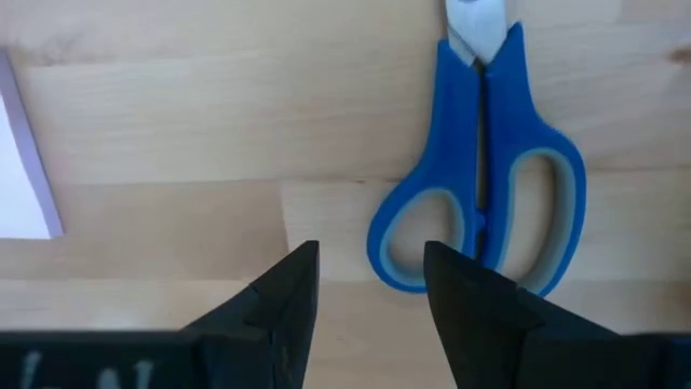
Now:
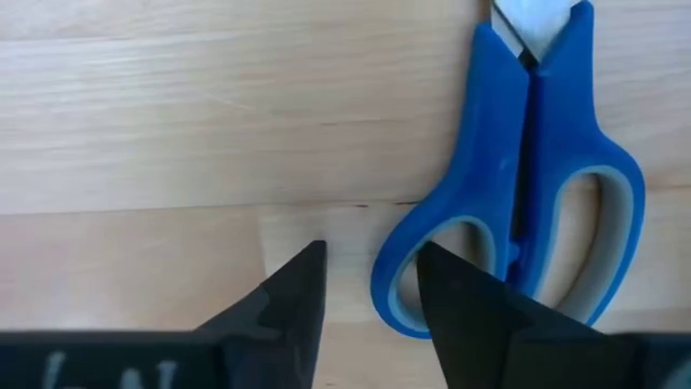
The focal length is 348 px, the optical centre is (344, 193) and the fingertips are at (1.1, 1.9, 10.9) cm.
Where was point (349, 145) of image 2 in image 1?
[348, 133]
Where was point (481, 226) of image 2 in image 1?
[452, 200]
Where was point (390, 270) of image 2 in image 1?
[380, 236]
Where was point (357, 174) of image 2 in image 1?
[355, 156]
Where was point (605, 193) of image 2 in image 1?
[556, 172]
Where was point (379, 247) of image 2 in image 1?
[372, 216]
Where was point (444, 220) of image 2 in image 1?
[422, 195]
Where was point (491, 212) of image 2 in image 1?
[459, 187]
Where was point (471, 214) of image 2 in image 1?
[443, 189]
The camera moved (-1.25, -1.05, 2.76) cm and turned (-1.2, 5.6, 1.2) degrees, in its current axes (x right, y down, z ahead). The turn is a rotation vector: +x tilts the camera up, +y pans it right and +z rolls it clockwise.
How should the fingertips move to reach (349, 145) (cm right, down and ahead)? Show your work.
Match in image 1: (348, 133)
Lens distortion: small
Corrected for the turn = (348, 133) rotated by (1.2, -5.6, -1.2) degrees = (313, 126)
Shift in x = 313 - 349 = -36 px
Pixels from centre = 313 - 344 = -31 px
Depth = (focal length × move right - pixels from centre × move ahead) / shift = (348 × (-1.25) - (-31) × 2.76) / (-36) = (-435 - (-85.56)) / (-36) = -349.44 / (-36) = 9.7 cm
Right of the camera = (x - centre x) × depth / focal length = (349 - 344) × 9.7 / 348 = 0.1 cm
Down from the camera = (y - centre y) × depth / focal length = (145 - 193) × 9.7 / 348 = -1.3 cm
Offset = (right, down, depth) - fingertips = (0.1, -1.3, 9.7) - (1.1, 1.9, 10.9) = (-1.0, -3.2, -1.2) cm
Between the fingers? no
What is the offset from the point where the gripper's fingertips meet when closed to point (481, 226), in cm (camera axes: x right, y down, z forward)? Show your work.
Match in image 1: (452, 200)
Lens distortion: small
Corrected for the turn = (452, 200) rotated by (1.2, -5.6, -1.2) degrees = (416, 191)
Shift in x = 416 - 481 = -65 px
Pixels from centre = 416 - 344 = 72 px
Depth = (focal length × move right - pixels from centre × move ahead) / shift = (348 × (-1.25) - 72 × 2.76) / (-65) = (-435 - 198.72) / (-65) = -633.72 / (-65) = 9.7 cm
Right of the camera = (x - centre x) × depth / focal length = (481 - 344) × 9.7 / 348 = 3.8 cm
Down from the camera = (y - centre y) × depth / focal length = (226 - 193) × 9.7 / 348 = 0.9 cm
Offset = (right, down, depth) - fingertips = (3.8, 0.9, 9.7) - (1.1, 1.9, 10.9) = (2.7, -1.0, -1.2) cm
Between the fingers? maybe
